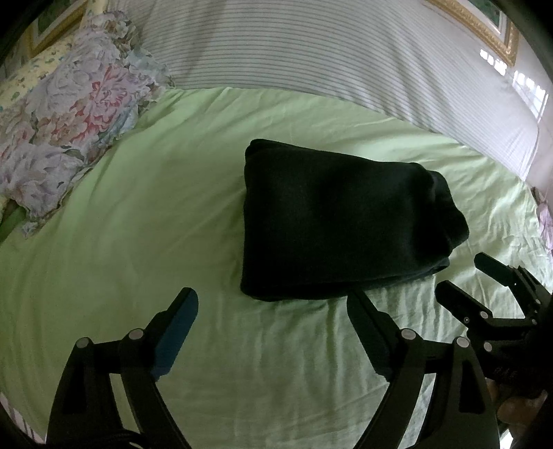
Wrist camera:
depth difference (the spot at pixel 188,73 farther than the spot at pixel 141,320) - 180 mm
depth reading for the spot at pixel 223,334 - 163 mm
distance camera to the spot at pixel 342,200 - 179 mm
the spot at pixel 279,255 observed depth - 156 mm
range to the spot at pixel 255,323 - 172 mm
